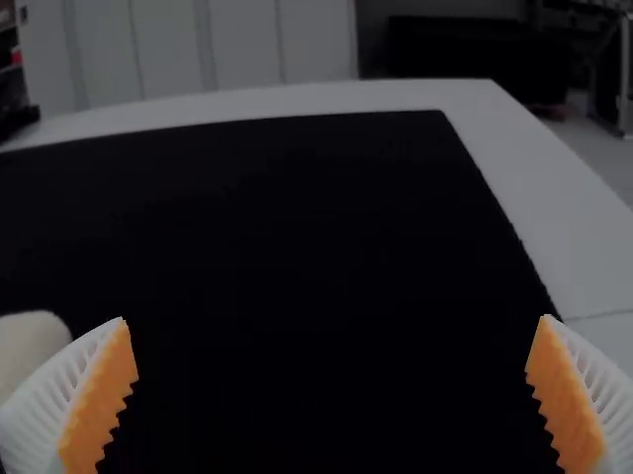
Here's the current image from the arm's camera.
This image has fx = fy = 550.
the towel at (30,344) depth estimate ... 0.34 metres.
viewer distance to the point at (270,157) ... 0.71 metres.
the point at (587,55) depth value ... 3.49 metres.
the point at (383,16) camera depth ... 3.71 metres.
